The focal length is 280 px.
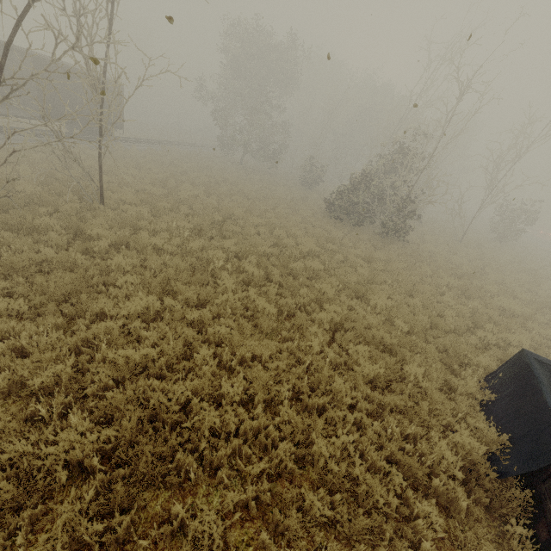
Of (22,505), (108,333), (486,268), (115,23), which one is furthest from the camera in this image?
(115,23)

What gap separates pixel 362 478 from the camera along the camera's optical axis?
388 centimetres

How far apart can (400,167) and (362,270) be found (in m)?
11.8

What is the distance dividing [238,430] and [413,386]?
4003mm

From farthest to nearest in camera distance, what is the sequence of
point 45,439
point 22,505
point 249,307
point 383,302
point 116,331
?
point 383,302 > point 249,307 > point 116,331 > point 45,439 > point 22,505

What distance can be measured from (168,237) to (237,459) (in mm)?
7390

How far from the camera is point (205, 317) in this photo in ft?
20.5

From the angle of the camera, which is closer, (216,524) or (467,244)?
(216,524)

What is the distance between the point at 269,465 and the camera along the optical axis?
422 centimetres

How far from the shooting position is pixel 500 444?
509cm

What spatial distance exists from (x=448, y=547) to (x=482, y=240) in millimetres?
28977

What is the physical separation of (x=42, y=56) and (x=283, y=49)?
2114 cm

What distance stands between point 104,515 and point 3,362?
303 centimetres

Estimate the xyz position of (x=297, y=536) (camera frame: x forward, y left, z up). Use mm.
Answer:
(3361, -268, -3188)

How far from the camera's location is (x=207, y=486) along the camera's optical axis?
3.87 meters

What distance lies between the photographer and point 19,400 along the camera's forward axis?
4289mm

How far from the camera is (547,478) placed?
4.17 metres

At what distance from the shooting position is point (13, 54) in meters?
18.8

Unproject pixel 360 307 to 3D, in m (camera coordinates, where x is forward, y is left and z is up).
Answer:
(8.97, -2.76, -1.05)

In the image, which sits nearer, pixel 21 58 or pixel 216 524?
pixel 216 524

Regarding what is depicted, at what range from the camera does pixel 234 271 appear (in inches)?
348

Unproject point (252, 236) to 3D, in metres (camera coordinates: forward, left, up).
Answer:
(11.63, 0.96, 1.65)

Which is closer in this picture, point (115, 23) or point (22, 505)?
point (22, 505)
